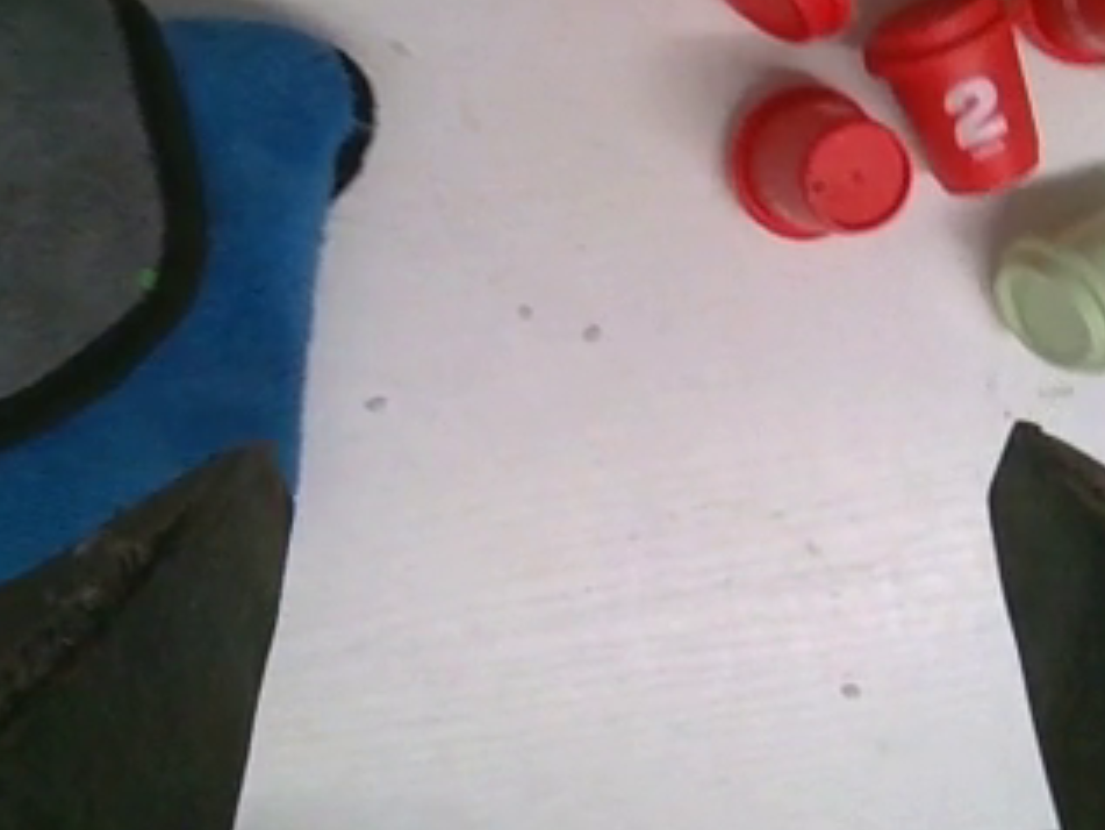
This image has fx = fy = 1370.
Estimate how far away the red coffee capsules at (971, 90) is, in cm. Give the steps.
Actual span: about 2.8 cm
Edge pixels: (905, 113), (1024, 73)
Apparent span = sqrt((1024 - 905)^2 + (113 - 73)^2) = 126 px
Distance = focal length * actual span / apparent span = 1370 * 2.8 / 126 = 30.4 cm
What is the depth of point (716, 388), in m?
0.336
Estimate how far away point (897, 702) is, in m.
0.351
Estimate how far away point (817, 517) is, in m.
0.343
